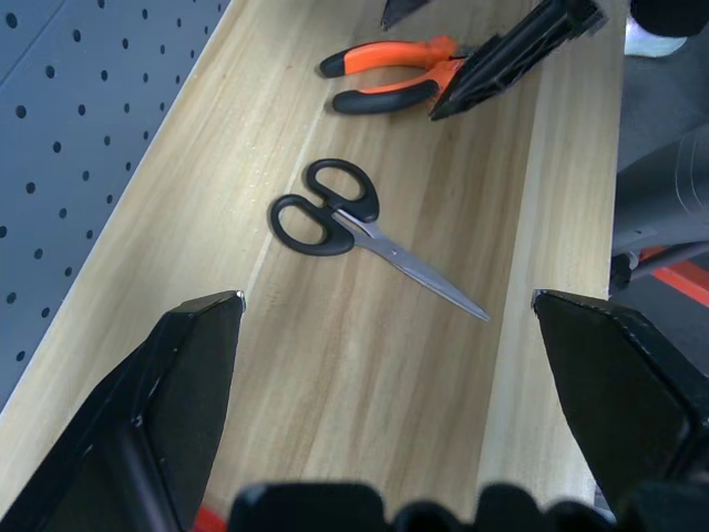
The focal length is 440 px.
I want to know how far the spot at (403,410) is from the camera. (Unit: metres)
That's 0.220 m.

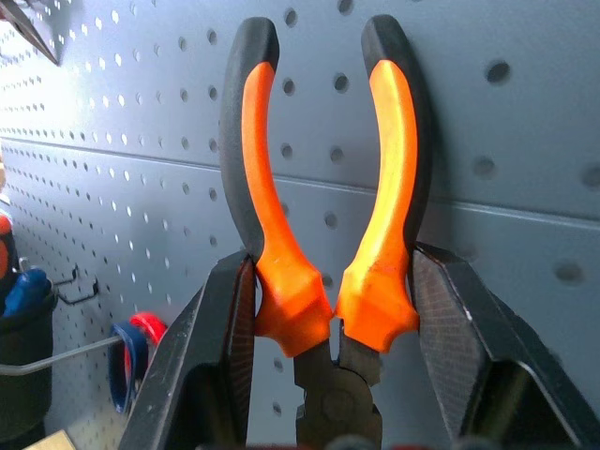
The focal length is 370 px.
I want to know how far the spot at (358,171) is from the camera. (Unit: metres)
That's 0.131 m.

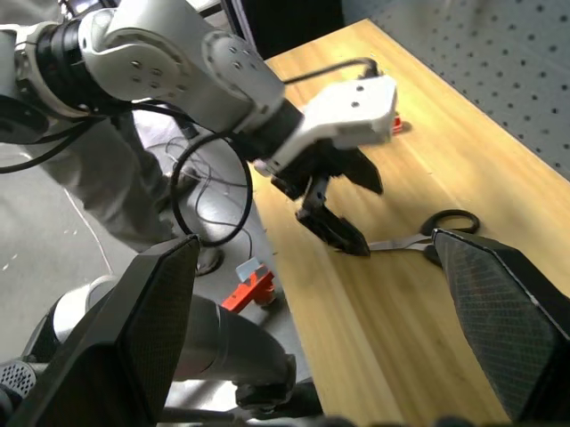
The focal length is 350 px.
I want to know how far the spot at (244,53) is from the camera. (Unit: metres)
That's 0.237 m.

